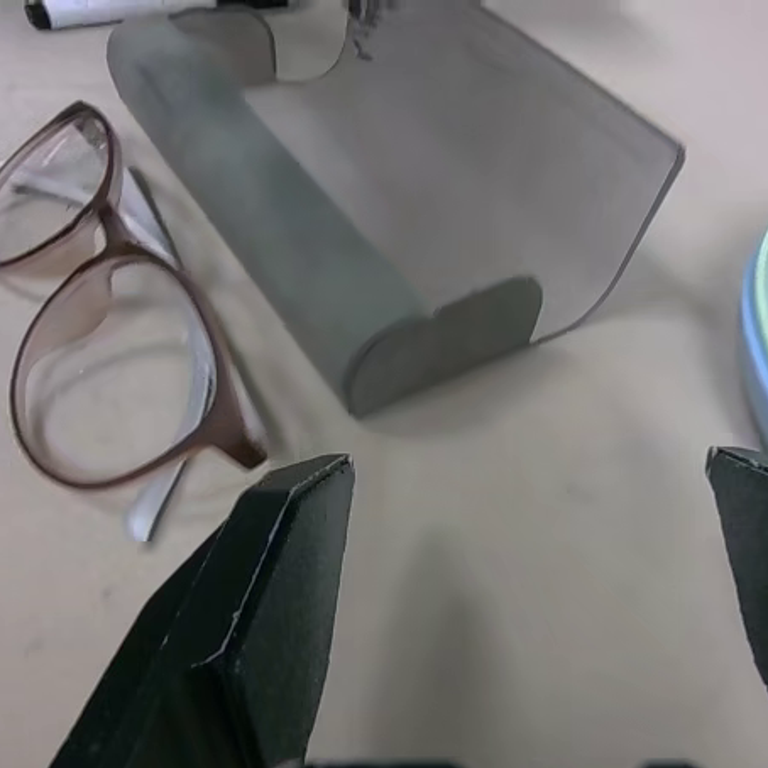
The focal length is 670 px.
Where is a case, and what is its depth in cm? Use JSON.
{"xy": [410, 205], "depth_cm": 21.0}
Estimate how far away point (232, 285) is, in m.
0.178
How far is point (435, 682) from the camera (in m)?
0.125
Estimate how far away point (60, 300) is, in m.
0.164
